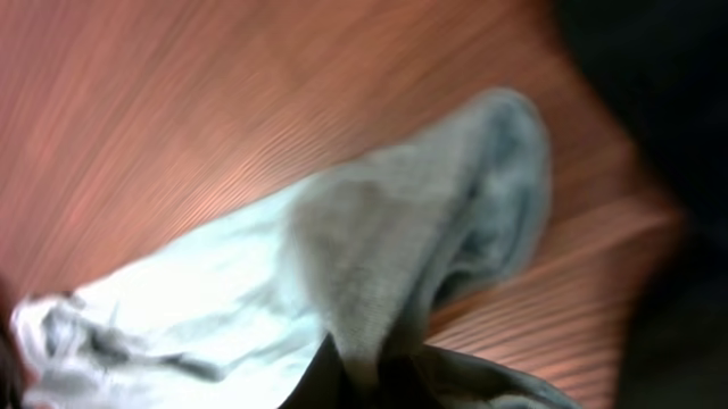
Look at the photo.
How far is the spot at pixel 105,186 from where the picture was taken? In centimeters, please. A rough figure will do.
36 centimeters.
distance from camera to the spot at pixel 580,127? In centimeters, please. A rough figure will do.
17 centimeters.
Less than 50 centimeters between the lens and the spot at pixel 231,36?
Yes.
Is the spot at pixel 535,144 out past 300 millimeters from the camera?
No.
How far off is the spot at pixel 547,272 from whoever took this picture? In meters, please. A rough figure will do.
0.19 meters.
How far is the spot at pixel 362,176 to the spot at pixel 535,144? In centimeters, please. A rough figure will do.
10 centimeters.
